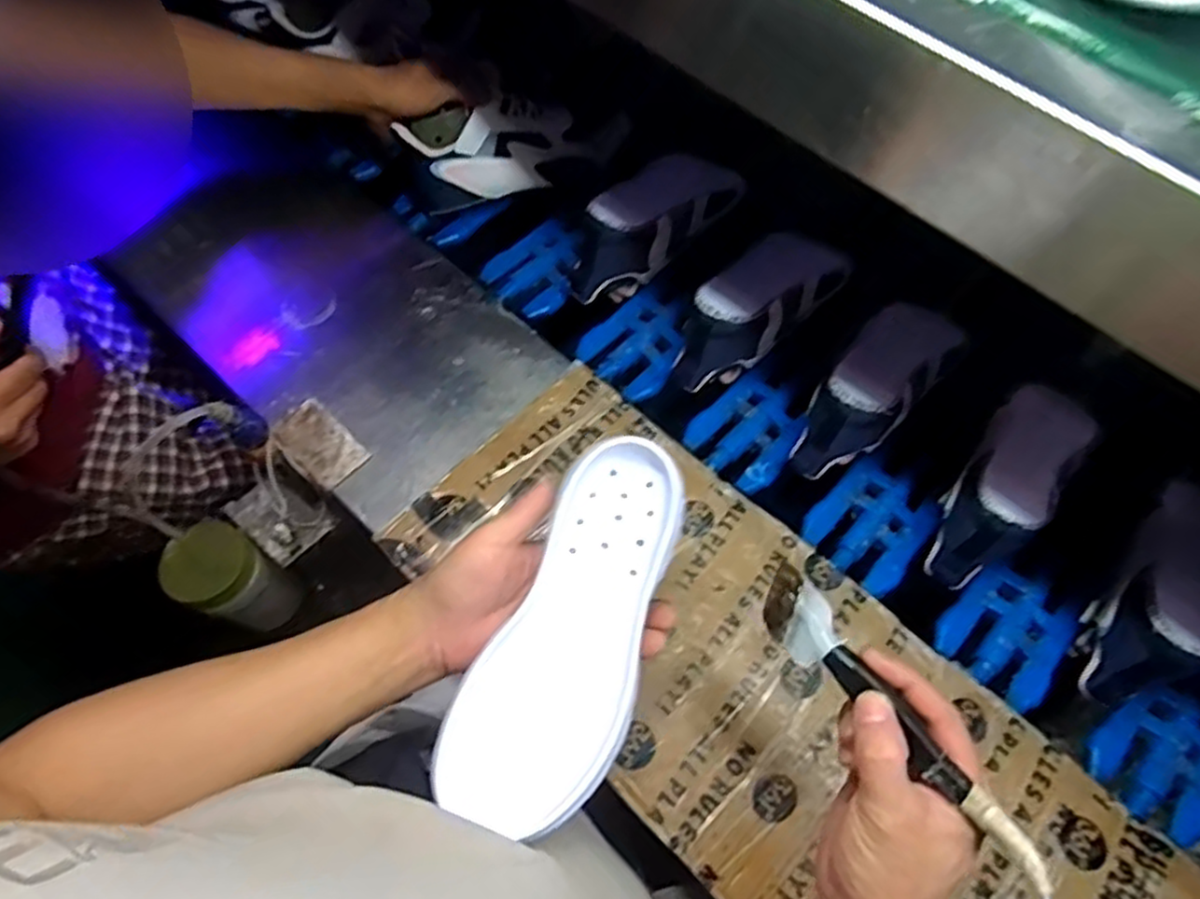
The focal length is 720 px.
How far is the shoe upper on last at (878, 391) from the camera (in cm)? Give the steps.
Edge pixels: (936, 312), (800, 476)
Physical span parallel to the image plane ≈ 19.4 cm
Span in the image = sqrt((936 - 800)^2 + (476 - 312)^2) = 213 px
Depth = focal length * physical span / span in the image = 720 * 19.4 / 213 = 65.6 cm
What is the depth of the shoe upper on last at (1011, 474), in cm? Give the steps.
Edge pixels: (1063, 393), (951, 590)
Physical span parallel to the image plane ≈ 19.4 cm
Span in the image = sqrt((1063 - 951)^2 + (590 - 393)^2) = 227 px
Depth = focal length * physical span / span in the image = 720 * 19.4 / 227 = 61.5 cm
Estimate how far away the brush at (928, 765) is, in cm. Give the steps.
Edge pixels: (770, 586), (1052, 898)
Physical span parallel to the image plane ≈ 21.1 cm
Span in the image = sqrt((1052 - 770)^2 + (898 - 586)^2) = 421 px
Depth = focal length * physical span / span in the image = 720 * 21.1 / 421 = 36.1 cm
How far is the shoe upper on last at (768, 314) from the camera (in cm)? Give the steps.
Edge pixels: (673, 381), (824, 244)
Physical span parallel to the image plane ≈ 19.5 cm
Span in the image = sqrt((824 - 673)^2 + (381 - 244)^2) = 204 px
Depth = focal length * physical span / span in the image = 720 * 19.5 / 204 = 68.8 cm
